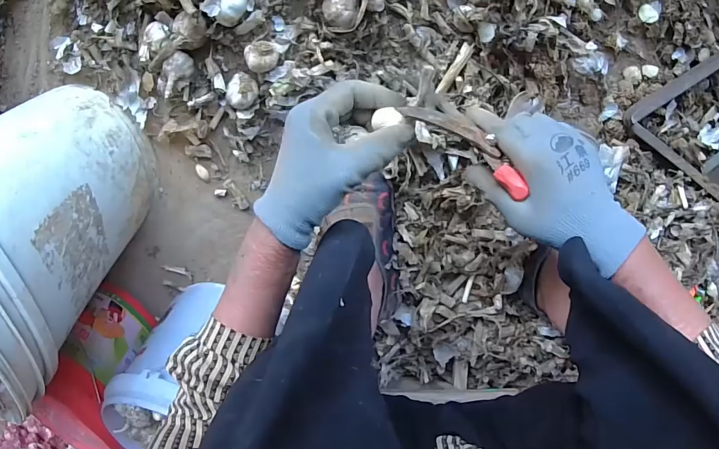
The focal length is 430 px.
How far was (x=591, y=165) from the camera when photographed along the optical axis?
31.6 centimetres

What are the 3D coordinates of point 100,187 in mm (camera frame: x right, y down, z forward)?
(-322, -39, 455)

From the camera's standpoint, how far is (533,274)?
48.7cm

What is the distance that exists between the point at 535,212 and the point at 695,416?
0.206 m

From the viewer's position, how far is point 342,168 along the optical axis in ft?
1.019

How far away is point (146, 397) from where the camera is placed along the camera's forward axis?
470mm

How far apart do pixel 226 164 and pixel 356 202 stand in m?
0.192

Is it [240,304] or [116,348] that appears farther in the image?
[116,348]

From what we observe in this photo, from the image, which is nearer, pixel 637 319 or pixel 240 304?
pixel 637 319

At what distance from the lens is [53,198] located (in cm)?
37.5

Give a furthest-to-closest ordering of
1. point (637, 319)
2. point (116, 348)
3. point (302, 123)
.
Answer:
point (116, 348)
point (302, 123)
point (637, 319)

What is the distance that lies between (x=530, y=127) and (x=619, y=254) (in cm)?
13.3

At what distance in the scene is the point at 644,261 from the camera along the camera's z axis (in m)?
0.299

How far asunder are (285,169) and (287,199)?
2.3 cm

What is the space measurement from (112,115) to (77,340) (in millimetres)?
397

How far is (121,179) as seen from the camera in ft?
1.645

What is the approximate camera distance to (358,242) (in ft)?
1.125

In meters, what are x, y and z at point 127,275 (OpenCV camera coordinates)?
(-0.443, 0.102, 0.725)

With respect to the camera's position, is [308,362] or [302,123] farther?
[302,123]

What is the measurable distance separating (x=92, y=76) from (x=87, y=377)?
467 mm

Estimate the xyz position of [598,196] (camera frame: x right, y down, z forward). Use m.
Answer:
(0.194, -0.021, 0.308)

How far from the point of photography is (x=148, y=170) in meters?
0.575

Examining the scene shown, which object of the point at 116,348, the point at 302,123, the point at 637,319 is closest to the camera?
the point at 637,319
